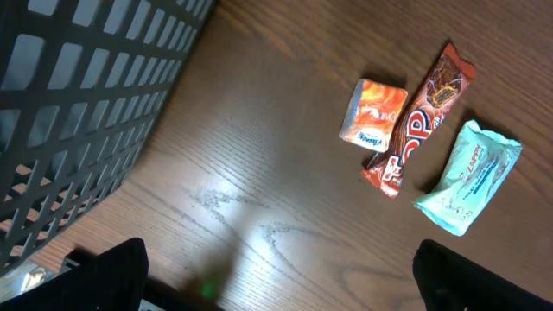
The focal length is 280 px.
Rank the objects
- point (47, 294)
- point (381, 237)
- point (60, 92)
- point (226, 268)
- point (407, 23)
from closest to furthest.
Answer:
point (47, 294) < point (60, 92) < point (407, 23) < point (381, 237) < point (226, 268)

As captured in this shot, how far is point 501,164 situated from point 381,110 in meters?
0.149

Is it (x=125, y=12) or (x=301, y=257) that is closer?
(x=125, y=12)

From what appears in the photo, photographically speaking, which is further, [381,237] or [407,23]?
[381,237]

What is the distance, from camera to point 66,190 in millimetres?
226

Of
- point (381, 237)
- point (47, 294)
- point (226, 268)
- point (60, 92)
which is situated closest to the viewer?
point (47, 294)

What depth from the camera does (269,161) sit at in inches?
14.42

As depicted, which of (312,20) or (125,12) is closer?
(125,12)

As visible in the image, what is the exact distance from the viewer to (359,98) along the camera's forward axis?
1.033ft

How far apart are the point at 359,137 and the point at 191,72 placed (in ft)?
0.720

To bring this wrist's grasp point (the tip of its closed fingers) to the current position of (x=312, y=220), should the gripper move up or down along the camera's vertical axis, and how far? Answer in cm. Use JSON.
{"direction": "down", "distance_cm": 5.4}

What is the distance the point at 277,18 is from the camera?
32.8 centimetres

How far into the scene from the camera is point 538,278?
37.3 centimetres

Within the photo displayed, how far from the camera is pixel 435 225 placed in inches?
14.51

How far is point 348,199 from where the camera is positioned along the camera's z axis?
37.0cm

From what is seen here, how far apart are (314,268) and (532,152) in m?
0.311

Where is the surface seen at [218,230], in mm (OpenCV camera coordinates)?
(-85, 105, 394)

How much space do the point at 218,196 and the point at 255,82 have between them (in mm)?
159

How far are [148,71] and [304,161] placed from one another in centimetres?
20.6

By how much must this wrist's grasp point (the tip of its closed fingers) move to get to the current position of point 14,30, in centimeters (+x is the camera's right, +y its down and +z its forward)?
(-10.4, -8.3, 1.5)

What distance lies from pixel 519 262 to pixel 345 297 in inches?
9.31

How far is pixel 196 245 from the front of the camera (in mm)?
402

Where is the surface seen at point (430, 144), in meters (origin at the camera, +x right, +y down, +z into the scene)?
(0.189, -0.014, 0.346)

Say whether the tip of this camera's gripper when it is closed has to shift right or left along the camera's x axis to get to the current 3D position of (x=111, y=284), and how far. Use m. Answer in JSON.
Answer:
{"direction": "left", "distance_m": 0.047}

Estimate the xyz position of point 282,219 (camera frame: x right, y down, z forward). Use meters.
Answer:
(0.006, 0.087, 0.383)

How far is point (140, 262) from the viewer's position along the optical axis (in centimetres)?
9.8

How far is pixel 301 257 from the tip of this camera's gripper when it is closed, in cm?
31.9
